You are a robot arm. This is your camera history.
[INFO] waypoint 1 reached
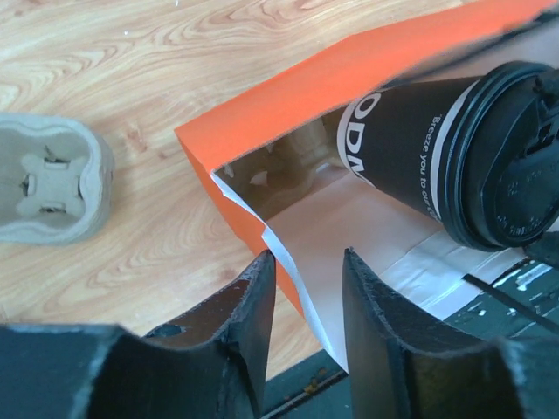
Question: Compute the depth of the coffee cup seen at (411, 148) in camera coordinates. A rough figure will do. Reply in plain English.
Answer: 0.17m, roughly.

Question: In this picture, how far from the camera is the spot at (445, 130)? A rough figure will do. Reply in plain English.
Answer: 0.15m or so.

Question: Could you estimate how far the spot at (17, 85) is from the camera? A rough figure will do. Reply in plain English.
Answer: It's about 0.40m away.

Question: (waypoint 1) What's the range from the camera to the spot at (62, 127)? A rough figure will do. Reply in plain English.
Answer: Around 0.33m.

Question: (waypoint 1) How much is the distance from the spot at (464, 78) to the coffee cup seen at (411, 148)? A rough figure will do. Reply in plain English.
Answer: Looks like 0.04m.

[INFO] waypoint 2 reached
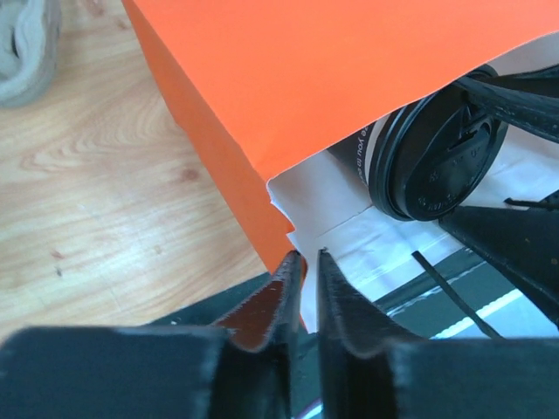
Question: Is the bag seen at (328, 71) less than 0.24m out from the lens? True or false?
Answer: true

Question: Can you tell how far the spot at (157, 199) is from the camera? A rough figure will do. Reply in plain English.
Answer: About 0.36m.

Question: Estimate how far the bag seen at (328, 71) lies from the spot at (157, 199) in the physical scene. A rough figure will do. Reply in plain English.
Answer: 0.27m or so.

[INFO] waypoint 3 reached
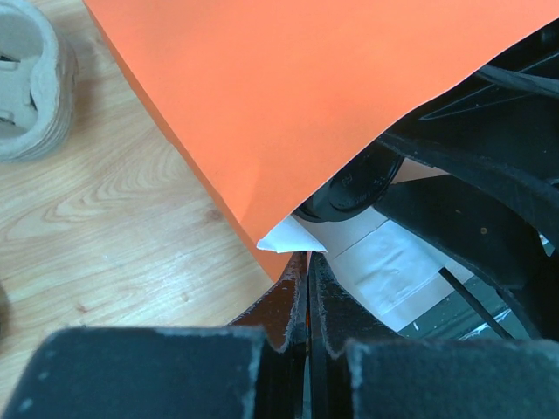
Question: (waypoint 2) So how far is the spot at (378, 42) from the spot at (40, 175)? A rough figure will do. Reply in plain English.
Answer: Just about 0.31m.

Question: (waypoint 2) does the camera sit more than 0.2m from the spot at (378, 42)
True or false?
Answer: false

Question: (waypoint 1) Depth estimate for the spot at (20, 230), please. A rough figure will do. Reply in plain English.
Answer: Close to 0.32m.

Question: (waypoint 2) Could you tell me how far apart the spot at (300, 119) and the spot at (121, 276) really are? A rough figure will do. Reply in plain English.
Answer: About 0.29m, straight-line.

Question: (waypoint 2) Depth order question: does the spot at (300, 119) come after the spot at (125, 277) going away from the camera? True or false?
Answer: false

